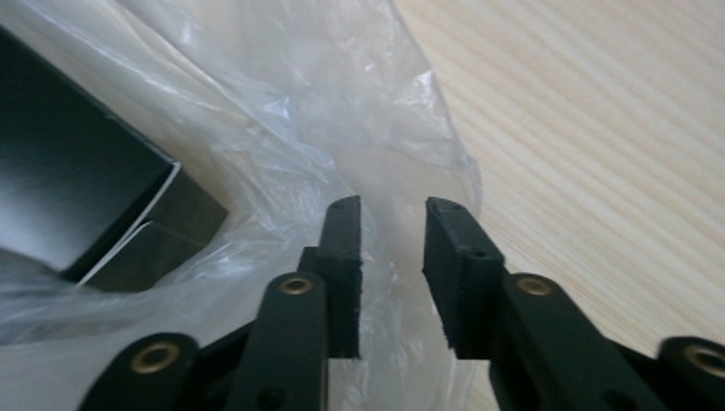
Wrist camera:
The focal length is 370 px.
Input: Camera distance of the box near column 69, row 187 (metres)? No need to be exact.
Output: I'd estimate 0.08 metres.
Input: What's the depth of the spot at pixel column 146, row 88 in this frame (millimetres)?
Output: Depth: 129 millimetres.
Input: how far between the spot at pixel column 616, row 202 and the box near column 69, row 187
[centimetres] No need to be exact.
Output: That's roughly 19 centimetres.
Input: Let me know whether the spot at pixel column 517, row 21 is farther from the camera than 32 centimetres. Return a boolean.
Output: False
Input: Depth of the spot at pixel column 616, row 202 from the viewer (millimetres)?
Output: Looks like 158 millimetres.
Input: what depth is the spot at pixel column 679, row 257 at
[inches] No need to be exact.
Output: The spot at pixel column 679, row 257 sits about 6 inches away.
